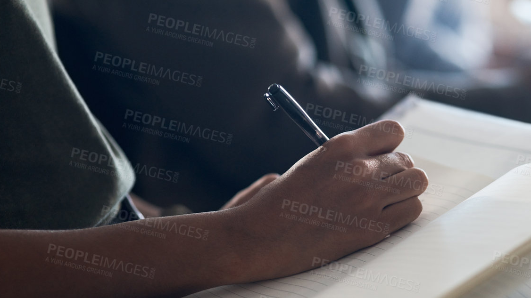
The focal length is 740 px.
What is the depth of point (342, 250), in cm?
38.4
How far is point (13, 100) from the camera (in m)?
0.41
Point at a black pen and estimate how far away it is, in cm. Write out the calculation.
Position in the image: (294, 113)
Edges: (269, 87), (325, 142)
Apparent span = sqrt((325 - 269)**2 + (142 - 87)**2) = 78 px
Actual span ~ 4.5 cm
Distance from the camera = focal length * actual span / apparent span = 740 * 4.5 / 78 = 42.7 cm
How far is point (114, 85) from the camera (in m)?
0.61
